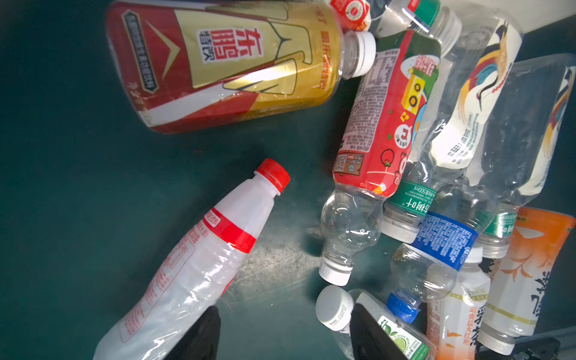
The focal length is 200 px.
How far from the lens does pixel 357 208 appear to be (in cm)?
18.7

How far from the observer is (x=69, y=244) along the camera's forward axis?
0.174 metres

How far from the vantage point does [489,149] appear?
216mm

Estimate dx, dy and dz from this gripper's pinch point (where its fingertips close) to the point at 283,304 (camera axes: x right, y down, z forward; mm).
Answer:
(-1, 69, 139)

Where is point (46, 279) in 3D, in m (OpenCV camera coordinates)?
(-0.207, 0.070, 0.174)

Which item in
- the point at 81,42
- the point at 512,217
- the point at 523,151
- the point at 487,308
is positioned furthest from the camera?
the point at 487,308

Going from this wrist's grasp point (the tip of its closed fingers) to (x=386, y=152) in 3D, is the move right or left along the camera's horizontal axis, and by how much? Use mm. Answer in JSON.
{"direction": "right", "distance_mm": 83}

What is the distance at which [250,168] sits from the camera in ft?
0.654

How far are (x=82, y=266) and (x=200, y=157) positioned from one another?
13.7 centimetres

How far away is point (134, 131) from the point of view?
171 mm

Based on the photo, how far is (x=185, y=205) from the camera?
0.191 m

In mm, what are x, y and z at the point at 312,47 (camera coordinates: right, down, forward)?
(19, -89, 133)

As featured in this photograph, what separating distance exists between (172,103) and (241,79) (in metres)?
0.044

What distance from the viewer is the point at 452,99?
0.180m

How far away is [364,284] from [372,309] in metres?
0.042

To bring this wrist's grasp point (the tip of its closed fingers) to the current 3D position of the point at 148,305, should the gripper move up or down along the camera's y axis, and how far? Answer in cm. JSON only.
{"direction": "down", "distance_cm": 2.8}

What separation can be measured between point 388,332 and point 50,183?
0.344 metres

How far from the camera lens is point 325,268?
19.8 centimetres

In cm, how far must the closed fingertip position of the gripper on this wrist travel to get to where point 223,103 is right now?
11.6

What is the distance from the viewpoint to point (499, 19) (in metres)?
0.176

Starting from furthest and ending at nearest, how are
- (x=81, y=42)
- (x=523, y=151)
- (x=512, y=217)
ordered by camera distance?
1. (x=512, y=217)
2. (x=523, y=151)
3. (x=81, y=42)

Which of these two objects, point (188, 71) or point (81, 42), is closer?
point (188, 71)

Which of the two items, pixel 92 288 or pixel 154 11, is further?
pixel 92 288

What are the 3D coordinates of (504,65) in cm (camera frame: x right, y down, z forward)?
(19.1, -10.4, 17.6)

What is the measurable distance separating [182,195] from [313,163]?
0.432ft

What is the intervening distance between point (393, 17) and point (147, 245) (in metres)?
0.278

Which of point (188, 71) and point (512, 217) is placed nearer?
point (188, 71)
